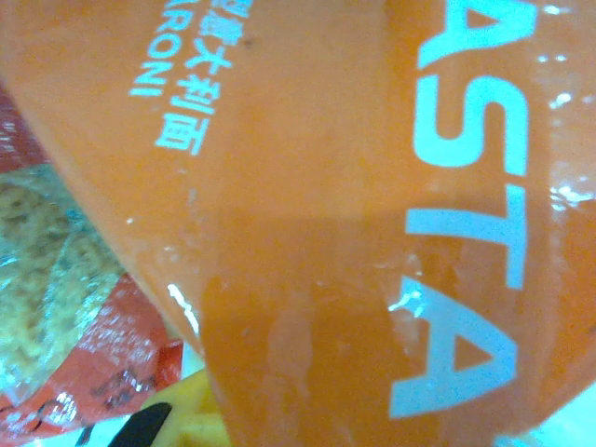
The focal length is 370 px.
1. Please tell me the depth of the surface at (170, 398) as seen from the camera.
6.5 centimeters
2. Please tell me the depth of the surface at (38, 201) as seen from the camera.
16.9 centimeters
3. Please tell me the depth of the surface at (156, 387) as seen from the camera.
17.0 centimeters
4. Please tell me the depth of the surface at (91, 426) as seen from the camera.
18.8 centimeters
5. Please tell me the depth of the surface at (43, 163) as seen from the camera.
16.7 centimeters
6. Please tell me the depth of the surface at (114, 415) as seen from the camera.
17.5 centimeters
